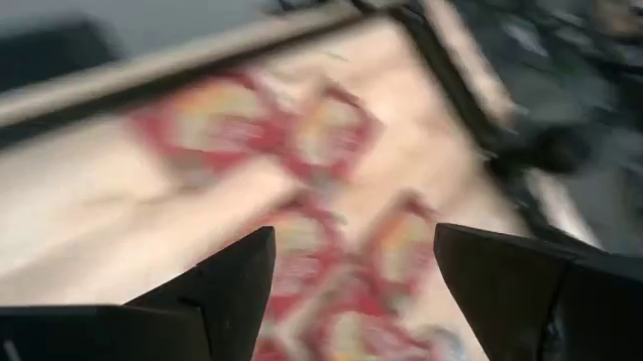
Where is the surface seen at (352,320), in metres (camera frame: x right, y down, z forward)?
(0.040, 0.179, 0.414)

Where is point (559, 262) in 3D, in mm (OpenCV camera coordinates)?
(48, 17, 65)

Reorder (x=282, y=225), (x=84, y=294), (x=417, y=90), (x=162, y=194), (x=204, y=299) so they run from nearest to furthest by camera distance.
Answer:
(x=204, y=299), (x=84, y=294), (x=162, y=194), (x=282, y=225), (x=417, y=90)

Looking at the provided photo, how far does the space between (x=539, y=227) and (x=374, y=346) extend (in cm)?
45.7

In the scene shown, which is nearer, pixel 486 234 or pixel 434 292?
pixel 486 234

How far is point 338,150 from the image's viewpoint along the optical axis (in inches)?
18.91

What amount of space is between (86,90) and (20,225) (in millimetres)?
135

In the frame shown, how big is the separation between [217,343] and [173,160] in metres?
0.321

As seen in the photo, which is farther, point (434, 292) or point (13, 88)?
point (434, 292)

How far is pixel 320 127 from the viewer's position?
0.475 metres

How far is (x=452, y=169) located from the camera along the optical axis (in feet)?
2.023

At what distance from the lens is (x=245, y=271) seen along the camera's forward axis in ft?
0.274

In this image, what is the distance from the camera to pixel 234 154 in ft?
1.287

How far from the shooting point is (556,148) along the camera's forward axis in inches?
20.95

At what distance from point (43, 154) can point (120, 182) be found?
0.064 metres

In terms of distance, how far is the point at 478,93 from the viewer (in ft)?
2.360

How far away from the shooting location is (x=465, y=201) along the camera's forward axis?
0.611m

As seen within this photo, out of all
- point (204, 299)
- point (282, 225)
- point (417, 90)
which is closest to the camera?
point (204, 299)

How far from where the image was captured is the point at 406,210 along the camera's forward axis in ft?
1.707

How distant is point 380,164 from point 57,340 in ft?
1.628

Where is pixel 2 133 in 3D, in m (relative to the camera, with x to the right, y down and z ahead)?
(-0.269, -0.040, 0.276)

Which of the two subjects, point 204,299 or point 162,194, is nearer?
point 204,299

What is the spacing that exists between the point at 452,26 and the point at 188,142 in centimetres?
68.5
